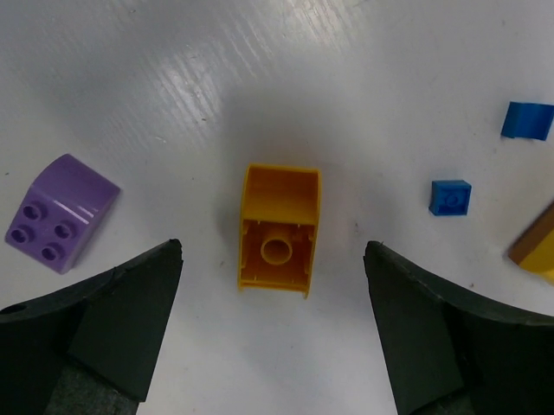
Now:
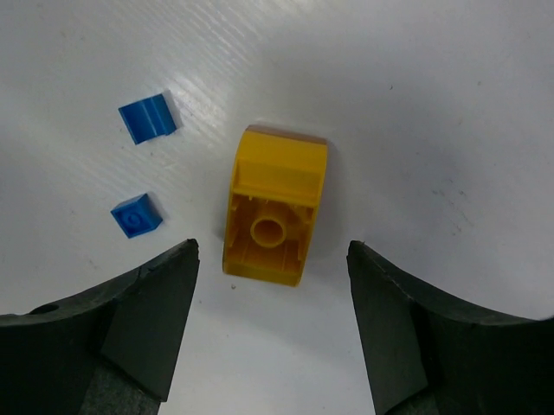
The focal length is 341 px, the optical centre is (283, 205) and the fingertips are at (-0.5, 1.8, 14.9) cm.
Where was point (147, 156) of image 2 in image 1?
[490, 149]
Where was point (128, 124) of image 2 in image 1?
[505, 117]
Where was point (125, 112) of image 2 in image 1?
[512, 107]
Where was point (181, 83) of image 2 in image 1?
out of view
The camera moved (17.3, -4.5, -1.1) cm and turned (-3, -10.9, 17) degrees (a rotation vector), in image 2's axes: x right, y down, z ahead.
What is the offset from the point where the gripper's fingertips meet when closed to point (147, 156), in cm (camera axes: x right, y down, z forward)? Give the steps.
Match in image 1: (490, 149)
Lens distortion: small
With the camera's turn undone = (490, 149) rotated by (3, 10.9, -17) degrees = (561, 43)
Disparity in x = 561 - 147 = 414 px
Pixels from centre = 561 - 283 = 278 px
Depth = (focal length * move right - pixels from centre * move ahead) / disparity = (341 * 17.3 - 278 * (-1.1)) / 414 = (5899.3 - (-305.8)) / 414 = 6205.1 / 414 = 15.0 cm
Right of the camera = (x - centre x) * depth / focal length = (147 - 283) * 15.0 / 341 = -6.0 cm
Down from the camera = (y - centre y) * depth / focal length = (156 - 205) * 15.0 / 341 = -2.2 cm
From the fingertips = (right, down, depth) - fingertips = (-6.0, -2.2, 15.0) - (-0.5, 1.8, 14.9) = (-5.5, -4.0, 0.1) cm
Would closing now pinch that exact spot? no
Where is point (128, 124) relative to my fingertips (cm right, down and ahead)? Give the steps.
Match in image 1: (505, 117)
Lens distortion: small
With the camera's turn undone = (505, 117) rotated by (3, 10.9, -17) degrees = (570, -1)
Disparity in x = 570 - 128 = 442 px
Pixels from centre = 570 - 283 = 287 px
Depth = (focal length * move right - pixels from centre * move ahead) / disparity = (341 * 17.3 - 287 * (-1.1)) / 442 = (5899.3 - (-315.7)) / 442 = 6215 / 442 = 14.1 cm
Right of the camera = (x - centre x) * depth / focal length = (128 - 283) * 14.1 / 341 = -6.4 cm
Down from the camera = (y - centre y) * depth / focal length = (124 - 205) * 14.1 / 341 = -3.3 cm
From the fingertips = (right, down, depth) - fingertips = (-6.4, -3.3, 14.1) - (-0.5, 1.8, 14.9) = (-5.9, -5.1, -0.8) cm
Would closing now pinch that exact spot? no
